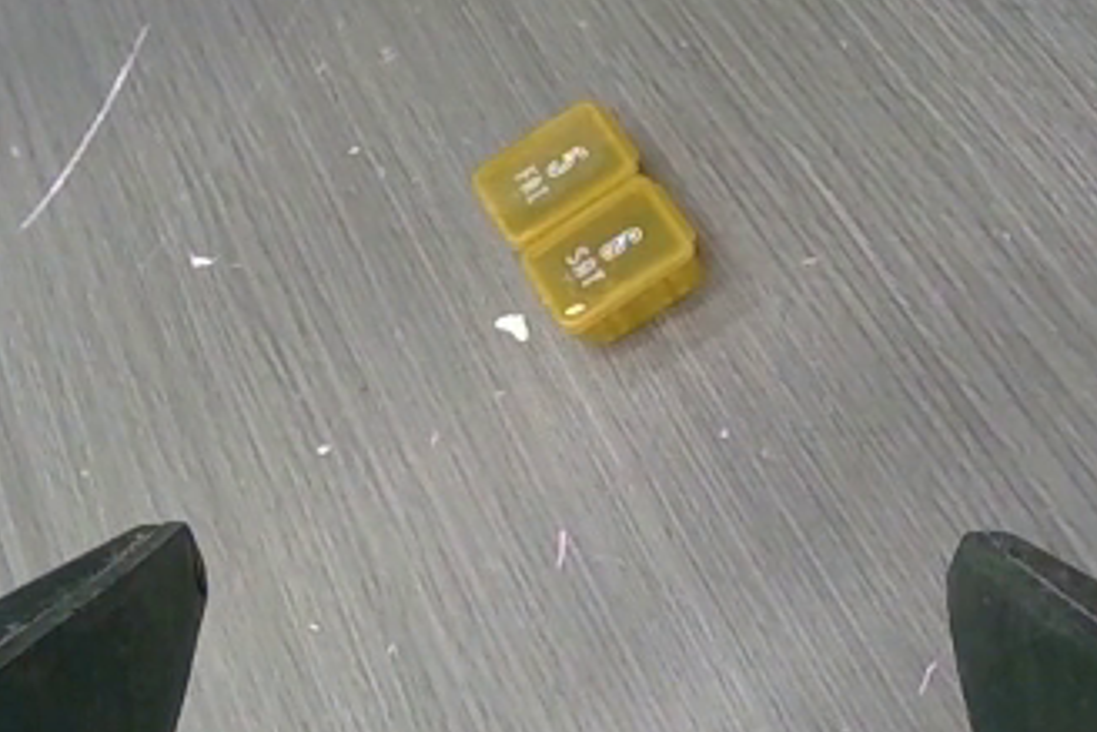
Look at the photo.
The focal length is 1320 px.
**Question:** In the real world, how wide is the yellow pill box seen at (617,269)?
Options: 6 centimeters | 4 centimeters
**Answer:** 4 centimeters

